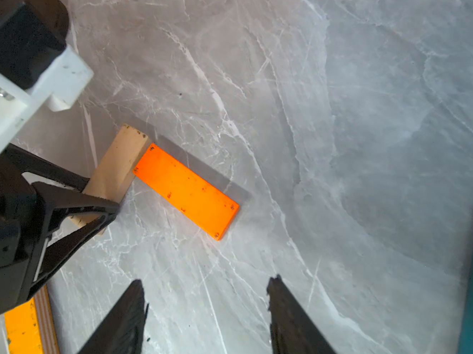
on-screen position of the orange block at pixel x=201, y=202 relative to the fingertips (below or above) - above
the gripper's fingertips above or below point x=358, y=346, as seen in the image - above
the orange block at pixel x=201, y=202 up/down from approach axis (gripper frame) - 0.8 in down
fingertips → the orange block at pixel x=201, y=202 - 3.5 in
